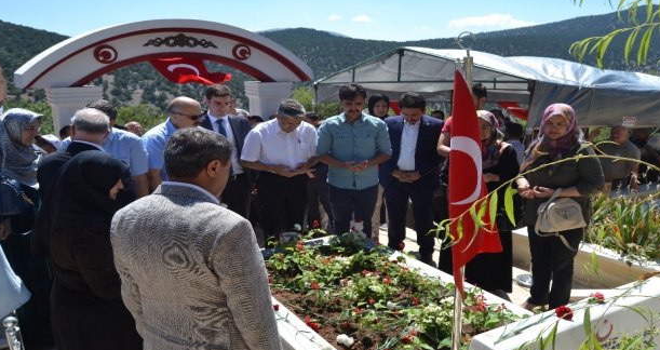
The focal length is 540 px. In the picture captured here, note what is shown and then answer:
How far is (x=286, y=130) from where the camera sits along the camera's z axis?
481cm

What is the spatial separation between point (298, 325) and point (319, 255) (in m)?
1.11

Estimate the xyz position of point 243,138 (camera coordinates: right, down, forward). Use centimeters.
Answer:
(-83, -35, 514)

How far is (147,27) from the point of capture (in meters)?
5.36

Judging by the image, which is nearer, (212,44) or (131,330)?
(131,330)

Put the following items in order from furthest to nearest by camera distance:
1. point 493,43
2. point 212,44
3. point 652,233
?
1. point 493,43
2. point 212,44
3. point 652,233

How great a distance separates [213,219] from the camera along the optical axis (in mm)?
1631

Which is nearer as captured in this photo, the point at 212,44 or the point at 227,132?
the point at 227,132

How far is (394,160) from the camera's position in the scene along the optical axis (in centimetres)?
517

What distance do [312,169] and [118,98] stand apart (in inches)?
1083

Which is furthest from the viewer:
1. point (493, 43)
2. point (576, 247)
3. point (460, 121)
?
point (493, 43)

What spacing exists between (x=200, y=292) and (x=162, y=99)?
106ft

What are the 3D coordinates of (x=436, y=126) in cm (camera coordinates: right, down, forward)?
(99, -45, 497)

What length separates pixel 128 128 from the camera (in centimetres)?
571

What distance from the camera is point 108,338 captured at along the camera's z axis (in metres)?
2.56

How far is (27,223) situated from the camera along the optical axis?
373 cm

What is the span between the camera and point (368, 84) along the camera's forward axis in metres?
9.83

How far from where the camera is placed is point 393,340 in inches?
114

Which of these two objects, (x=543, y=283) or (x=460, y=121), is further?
(x=543, y=283)

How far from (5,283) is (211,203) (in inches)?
86.6

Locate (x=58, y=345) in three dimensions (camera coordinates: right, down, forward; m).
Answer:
(-1.33, 0.83, 2.65)

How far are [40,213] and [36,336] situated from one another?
159 cm

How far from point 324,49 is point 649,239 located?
4654cm
